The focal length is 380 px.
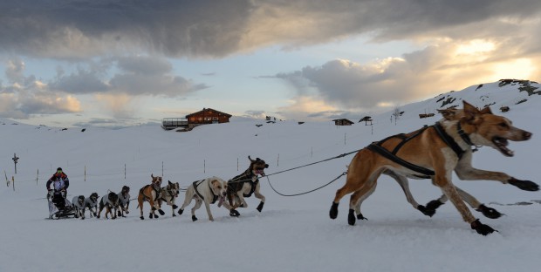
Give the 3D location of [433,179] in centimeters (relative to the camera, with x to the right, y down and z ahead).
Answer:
(205, 54, 478)

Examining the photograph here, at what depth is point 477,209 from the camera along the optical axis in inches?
189

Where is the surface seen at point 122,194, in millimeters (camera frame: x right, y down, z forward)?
(-5573, 2219, 14273)

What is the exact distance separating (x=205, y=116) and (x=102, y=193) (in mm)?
51826

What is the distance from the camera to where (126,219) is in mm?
13305

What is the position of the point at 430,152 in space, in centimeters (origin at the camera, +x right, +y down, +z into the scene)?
(200, 20, 474)

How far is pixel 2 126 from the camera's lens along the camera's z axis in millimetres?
78312

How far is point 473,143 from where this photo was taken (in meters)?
4.53

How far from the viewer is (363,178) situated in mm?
5379

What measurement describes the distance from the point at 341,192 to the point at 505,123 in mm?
2235

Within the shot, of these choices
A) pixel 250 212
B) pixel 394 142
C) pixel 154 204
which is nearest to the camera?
pixel 394 142

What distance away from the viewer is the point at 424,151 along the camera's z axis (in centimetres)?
483

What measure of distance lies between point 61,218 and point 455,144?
49.3 ft

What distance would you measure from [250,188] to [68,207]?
8.78m

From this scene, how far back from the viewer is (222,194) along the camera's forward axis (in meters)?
10.2

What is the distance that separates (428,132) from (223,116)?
74331 millimetres

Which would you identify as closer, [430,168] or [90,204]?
[430,168]

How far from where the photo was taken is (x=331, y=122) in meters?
75.1

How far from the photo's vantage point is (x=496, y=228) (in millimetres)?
4496

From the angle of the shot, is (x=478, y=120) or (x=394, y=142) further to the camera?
(x=394, y=142)

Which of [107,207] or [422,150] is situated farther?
[107,207]

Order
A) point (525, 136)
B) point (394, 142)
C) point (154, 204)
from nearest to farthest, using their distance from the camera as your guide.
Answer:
point (525, 136) → point (394, 142) → point (154, 204)

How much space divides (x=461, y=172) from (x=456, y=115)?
0.77m
